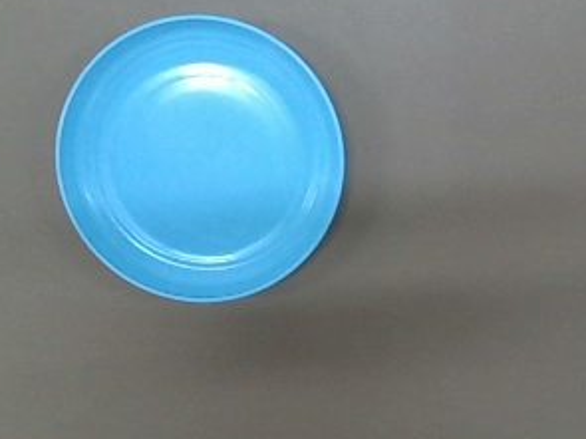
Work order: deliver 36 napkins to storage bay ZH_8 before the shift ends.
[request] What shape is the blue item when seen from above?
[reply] It is round, like a circle.
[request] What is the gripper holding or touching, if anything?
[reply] No gripper is visible in the photo, and nothing is seen being held.
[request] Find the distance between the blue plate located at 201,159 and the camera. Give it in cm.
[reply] 54.5cm
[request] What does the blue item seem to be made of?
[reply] Plastic, by the look of it
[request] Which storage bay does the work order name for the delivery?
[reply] Bay ZH_8
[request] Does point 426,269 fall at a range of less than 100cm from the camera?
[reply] Yes
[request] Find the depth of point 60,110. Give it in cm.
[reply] 54.9cm
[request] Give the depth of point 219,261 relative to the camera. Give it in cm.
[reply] 55.4cm
